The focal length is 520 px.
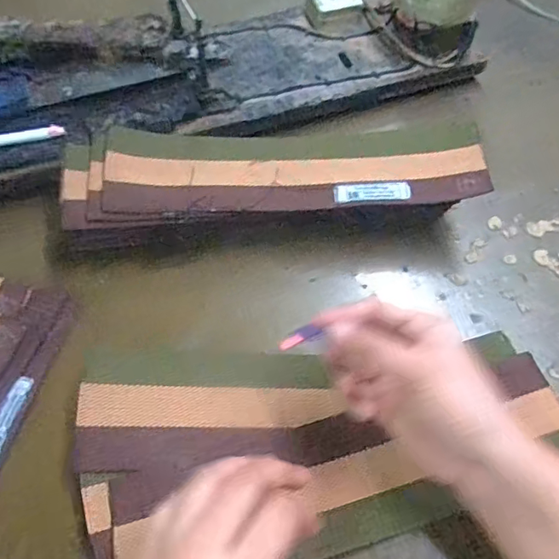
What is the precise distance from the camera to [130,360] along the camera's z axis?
0.383 metres

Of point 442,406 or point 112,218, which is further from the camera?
point 112,218

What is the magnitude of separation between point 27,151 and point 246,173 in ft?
0.605

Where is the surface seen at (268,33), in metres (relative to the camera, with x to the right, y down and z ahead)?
(-0.011, -0.249, 0.527)

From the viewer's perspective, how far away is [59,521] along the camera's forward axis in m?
0.321

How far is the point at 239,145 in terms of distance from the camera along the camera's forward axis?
0.420 m

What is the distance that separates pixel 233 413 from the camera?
338 millimetres

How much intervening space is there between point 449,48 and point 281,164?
226 mm

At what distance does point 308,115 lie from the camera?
47.3cm

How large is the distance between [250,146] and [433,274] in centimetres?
17.7

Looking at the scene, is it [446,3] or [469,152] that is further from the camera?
[446,3]

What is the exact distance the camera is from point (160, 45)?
43.5 cm

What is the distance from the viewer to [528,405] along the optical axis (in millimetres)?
340

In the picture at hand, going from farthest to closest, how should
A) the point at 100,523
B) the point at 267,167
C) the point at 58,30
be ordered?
the point at 58,30 → the point at 267,167 → the point at 100,523

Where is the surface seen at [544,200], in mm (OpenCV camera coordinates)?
(228, -68, 447)

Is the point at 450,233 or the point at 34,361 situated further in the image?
the point at 450,233

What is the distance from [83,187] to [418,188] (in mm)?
253

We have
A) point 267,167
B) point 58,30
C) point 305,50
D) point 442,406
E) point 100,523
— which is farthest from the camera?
point 305,50

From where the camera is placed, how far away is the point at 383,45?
51.3cm

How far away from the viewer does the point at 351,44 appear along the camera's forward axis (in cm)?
51.9

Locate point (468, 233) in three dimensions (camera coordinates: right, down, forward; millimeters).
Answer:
(155, -38, 427)

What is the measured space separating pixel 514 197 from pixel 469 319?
0.443 feet

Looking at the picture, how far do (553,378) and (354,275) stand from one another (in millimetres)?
156
